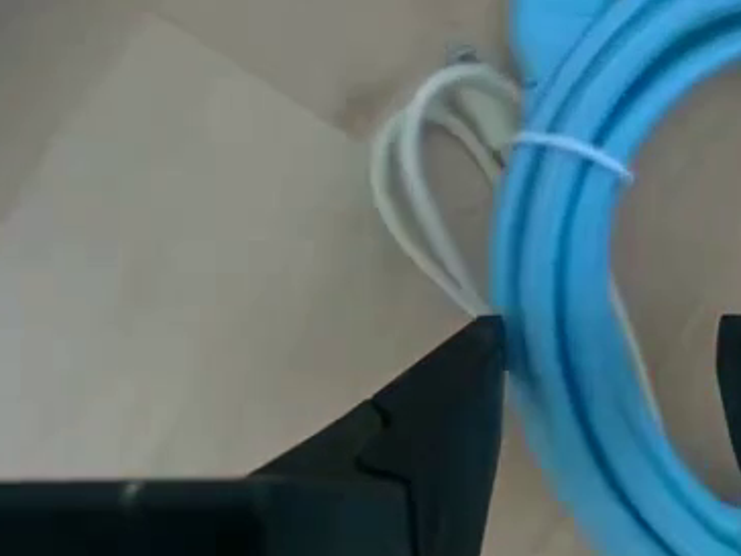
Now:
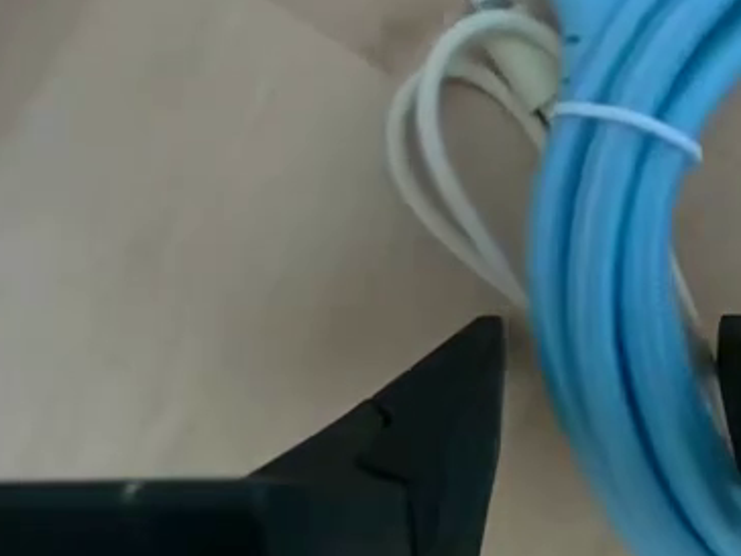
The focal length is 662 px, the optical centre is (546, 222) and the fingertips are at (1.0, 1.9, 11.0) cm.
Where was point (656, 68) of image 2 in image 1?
[597, 103]
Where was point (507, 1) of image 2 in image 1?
[476, 59]
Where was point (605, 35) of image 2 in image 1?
[557, 78]
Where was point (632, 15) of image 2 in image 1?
[580, 61]
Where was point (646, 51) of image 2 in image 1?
[589, 89]
